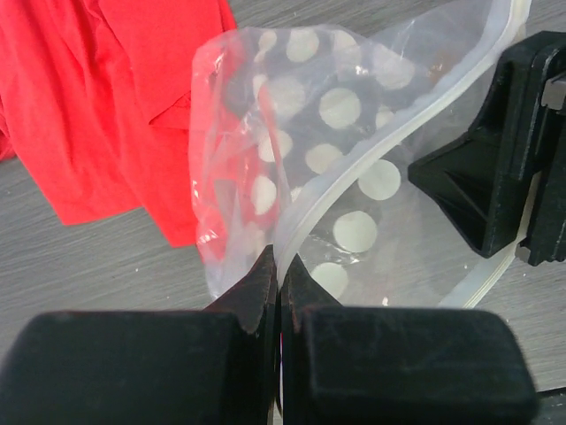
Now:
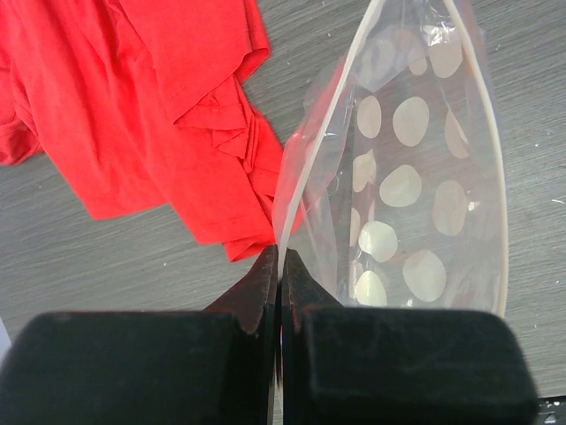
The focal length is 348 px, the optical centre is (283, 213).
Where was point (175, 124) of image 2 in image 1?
[150, 124]
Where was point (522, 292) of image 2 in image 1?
[492, 287]
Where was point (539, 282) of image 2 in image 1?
[508, 276]
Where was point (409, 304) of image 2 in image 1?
[385, 303]
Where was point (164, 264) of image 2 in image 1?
[136, 269]
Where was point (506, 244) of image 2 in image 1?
hidden
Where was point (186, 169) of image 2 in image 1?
[160, 170]
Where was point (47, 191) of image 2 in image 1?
[16, 197]
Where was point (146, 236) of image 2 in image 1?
[118, 241]
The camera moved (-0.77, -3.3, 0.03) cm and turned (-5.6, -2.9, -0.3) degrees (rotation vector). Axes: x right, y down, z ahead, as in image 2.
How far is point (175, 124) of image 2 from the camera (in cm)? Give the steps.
In image 1: (150, 124)
Lens distortion: small
With the camera's turn undone = (150, 124) rotated by (5.6, 2.9, 0.3) degrees = (167, 88)
Disparity in y = 88 - 124 = -36 px
Pixels from centre = 88 - 213 = -125 px
Depth = (focal length · move down - pixels from centre · move ahead) / disparity = (348 · (-3.3) - (-125) · 0.03) / (-36) = (-1148.4 - (-3.75)) / (-36) = -1144.65 / (-36) = 31.8 cm
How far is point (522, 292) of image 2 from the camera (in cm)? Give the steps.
In image 1: (492, 287)
Lens distortion: small
With the camera's turn undone = (492, 287) rotated by (5.6, 2.9, 0.3) degrees = (513, 255)
Disparity in y = 255 - 292 = -37 px
Pixels from centre = 255 - 213 = 42 px
Depth = (focal length · move down - pixels from centre · move ahead) / disparity = (348 · (-3.3) - 42 · 0.03) / (-37) = (-1148.4 - 1.26) / (-37) = -1149.66 / (-37) = 31.1 cm
